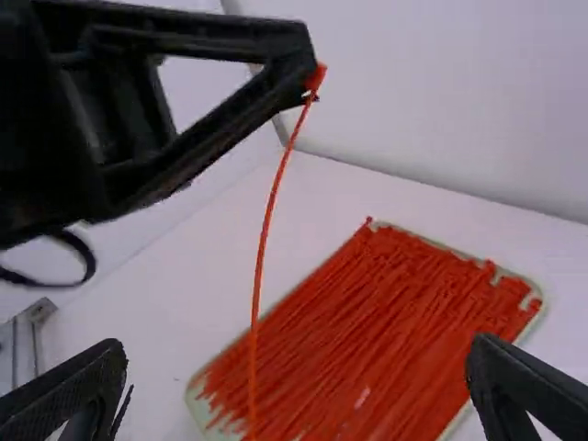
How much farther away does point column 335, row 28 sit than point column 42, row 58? approximately 0.495 meters
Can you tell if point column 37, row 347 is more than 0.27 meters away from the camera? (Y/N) Y
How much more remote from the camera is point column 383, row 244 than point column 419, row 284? approximately 0.079 meters
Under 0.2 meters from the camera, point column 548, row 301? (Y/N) N
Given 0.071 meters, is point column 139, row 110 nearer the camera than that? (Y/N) N
